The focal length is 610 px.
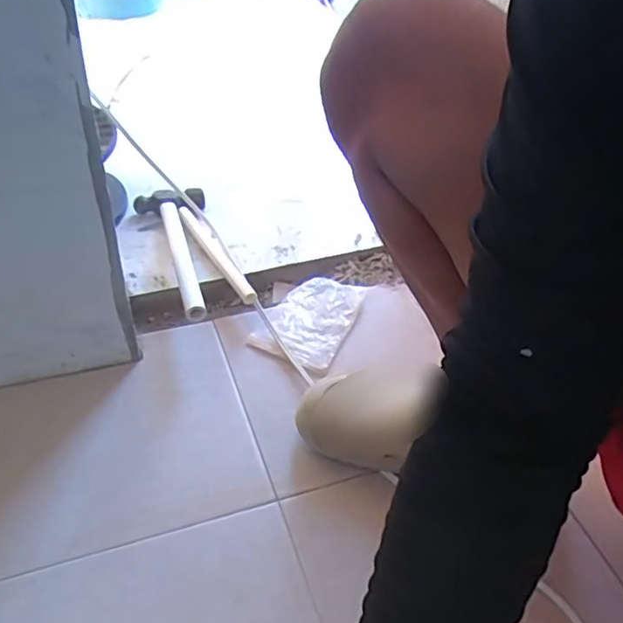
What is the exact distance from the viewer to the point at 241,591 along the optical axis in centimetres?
57.1

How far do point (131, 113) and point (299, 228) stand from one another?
2.604ft

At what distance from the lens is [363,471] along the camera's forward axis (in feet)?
2.199

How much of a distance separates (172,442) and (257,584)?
0.618ft

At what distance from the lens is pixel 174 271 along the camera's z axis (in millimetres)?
843

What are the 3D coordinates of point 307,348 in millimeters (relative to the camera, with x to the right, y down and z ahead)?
(-6, 47, 780)

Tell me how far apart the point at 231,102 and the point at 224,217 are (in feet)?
0.918

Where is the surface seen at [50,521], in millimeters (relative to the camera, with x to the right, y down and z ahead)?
(-259, 208, 600)

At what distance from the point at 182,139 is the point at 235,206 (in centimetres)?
30.5

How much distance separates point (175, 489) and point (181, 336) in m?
0.216

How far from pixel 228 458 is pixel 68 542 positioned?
179mm

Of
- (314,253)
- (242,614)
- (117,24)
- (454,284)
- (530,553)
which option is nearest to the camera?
(530,553)

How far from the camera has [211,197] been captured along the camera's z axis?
1517 millimetres

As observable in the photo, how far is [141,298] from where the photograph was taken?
808 mm

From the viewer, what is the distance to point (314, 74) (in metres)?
1.575

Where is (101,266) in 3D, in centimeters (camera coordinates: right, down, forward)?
(-22.6, -4.9, 65.8)

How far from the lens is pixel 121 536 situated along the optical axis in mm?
600

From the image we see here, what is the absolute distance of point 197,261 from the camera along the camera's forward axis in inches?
33.17

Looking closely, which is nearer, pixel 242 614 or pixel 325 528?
pixel 242 614

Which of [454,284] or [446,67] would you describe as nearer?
[446,67]

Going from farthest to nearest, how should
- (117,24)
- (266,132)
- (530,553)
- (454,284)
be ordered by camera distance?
1. (266,132)
2. (117,24)
3. (454,284)
4. (530,553)

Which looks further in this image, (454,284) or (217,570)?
(217,570)

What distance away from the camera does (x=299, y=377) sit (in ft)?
2.464
